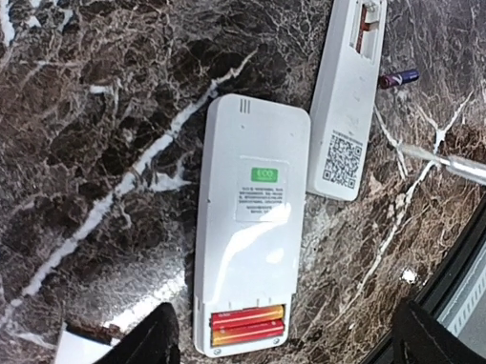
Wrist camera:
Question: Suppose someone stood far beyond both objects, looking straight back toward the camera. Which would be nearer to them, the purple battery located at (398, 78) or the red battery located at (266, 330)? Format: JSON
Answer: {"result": "the purple battery"}

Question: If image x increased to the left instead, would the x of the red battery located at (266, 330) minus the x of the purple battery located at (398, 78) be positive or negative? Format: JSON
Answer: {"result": "positive"}

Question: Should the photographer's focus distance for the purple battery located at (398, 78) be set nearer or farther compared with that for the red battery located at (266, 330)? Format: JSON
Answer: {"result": "farther"}

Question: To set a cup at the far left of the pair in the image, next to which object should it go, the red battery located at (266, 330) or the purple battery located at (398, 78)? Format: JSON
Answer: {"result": "the red battery"}

